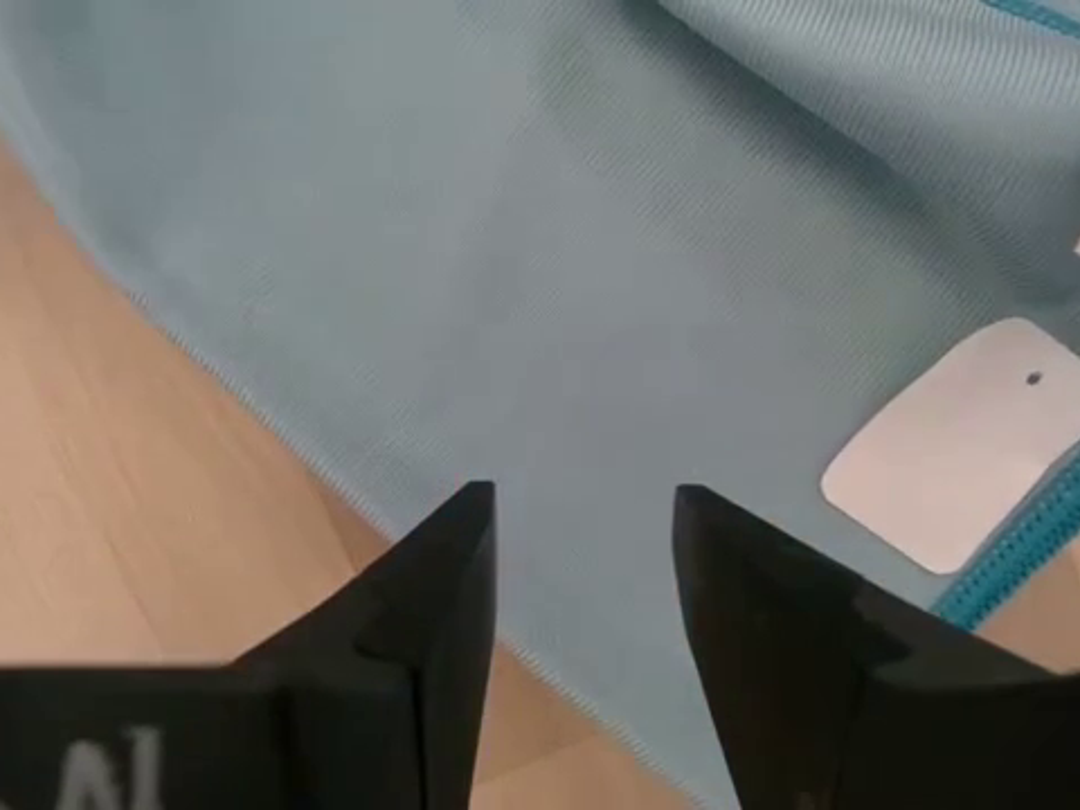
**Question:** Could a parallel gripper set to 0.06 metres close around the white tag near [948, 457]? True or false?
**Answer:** True

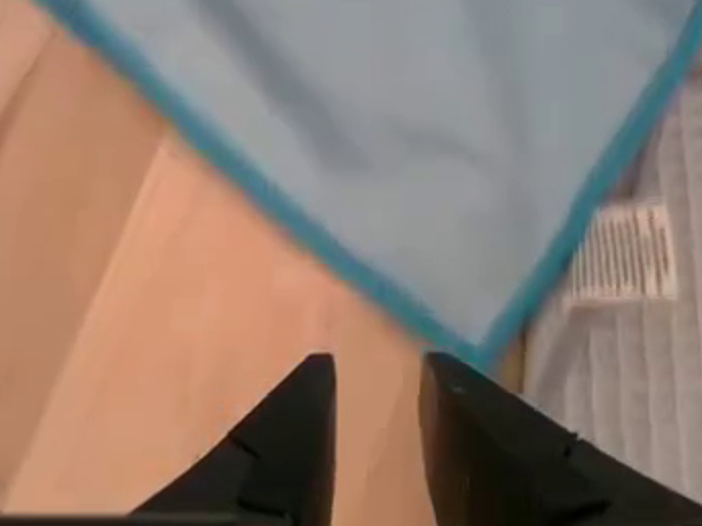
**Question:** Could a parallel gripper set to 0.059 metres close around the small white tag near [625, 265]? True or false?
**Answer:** True

